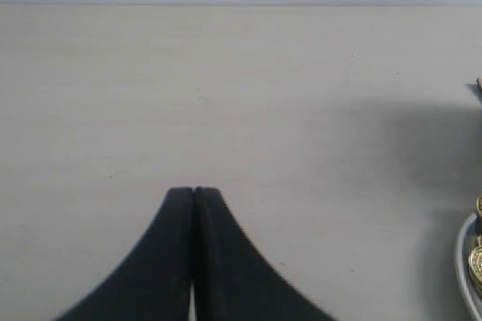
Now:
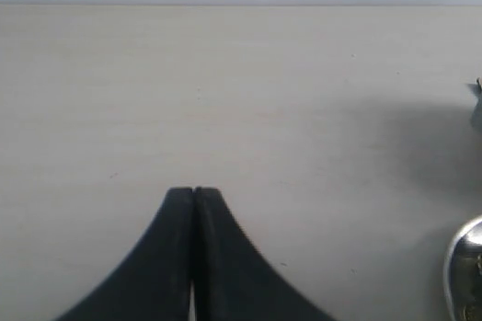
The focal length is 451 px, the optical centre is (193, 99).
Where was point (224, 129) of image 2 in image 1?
[224, 129]
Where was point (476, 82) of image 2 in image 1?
[476, 82]
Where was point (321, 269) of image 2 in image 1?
[320, 270]
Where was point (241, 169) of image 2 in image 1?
[240, 170]
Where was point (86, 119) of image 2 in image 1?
[86, 120]
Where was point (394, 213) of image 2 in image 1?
[393, 214]
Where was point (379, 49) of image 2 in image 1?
[379, 49]
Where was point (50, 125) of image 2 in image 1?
[50, 126]
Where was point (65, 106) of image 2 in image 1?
[65, 107]
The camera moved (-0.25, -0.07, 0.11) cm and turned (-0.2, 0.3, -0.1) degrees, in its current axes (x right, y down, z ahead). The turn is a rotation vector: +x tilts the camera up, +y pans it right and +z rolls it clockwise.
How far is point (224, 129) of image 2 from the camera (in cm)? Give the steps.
Match in image 1: (224, 129)
Lens distortion: small
With the camera's turn undone = (224, 129) rotated by (0.2, -0.3, 0.1) degrees = (222, 127)
Disparity in x = 222 - 224 = -2 px, too small to triangulate
Depth by eye ≈ 42.7 cm
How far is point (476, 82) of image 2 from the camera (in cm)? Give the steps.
Match in image 1: (476, 82)
Lens distortion: small
With the camera's turn undone = (476, 82) rotated by (0.2, -0.3, 0.1) degrees = (473, 81)
Disparity in x = 473 - 476 = -3 px, too small to triangulate
Depth by eye ≈ 52.1 cm
